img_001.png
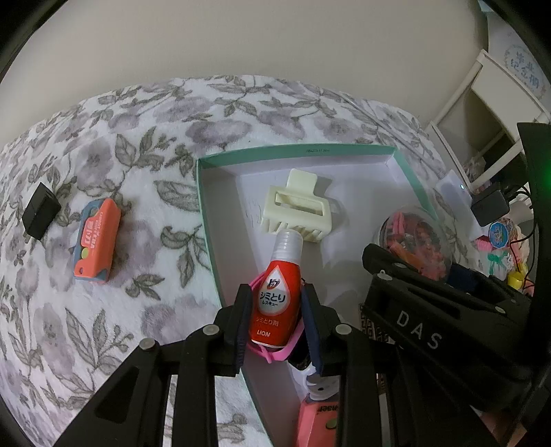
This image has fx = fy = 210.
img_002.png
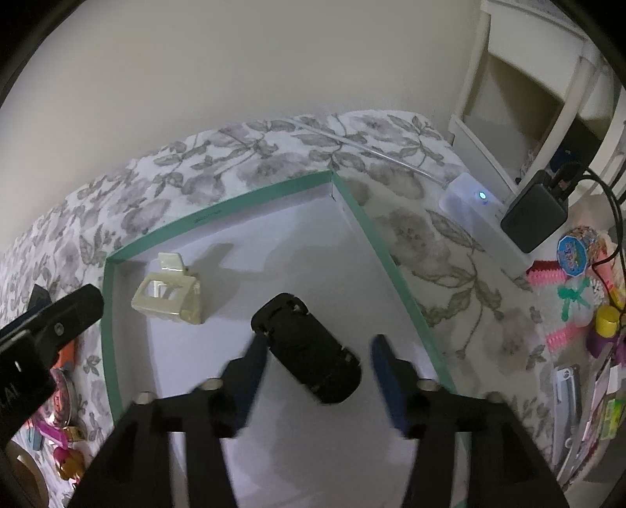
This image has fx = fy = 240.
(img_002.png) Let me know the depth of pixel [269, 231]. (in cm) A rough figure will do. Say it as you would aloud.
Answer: Twenty-one centimetres
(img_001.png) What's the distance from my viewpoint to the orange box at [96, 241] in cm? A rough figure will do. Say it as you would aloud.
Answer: Thirteen centimetres
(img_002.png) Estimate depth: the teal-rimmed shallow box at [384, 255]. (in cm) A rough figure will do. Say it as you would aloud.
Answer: Seventeen centimetres
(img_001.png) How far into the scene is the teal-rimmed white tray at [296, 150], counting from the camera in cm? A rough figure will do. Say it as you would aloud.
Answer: Nineteen centimetres
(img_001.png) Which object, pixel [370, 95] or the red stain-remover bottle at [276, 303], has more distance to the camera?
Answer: Pixel [370, 95]
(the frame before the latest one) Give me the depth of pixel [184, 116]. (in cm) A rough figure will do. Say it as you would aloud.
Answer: Twenty-two centimetres
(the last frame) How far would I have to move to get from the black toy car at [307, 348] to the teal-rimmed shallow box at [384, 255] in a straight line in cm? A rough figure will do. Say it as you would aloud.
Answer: Eight centimetres
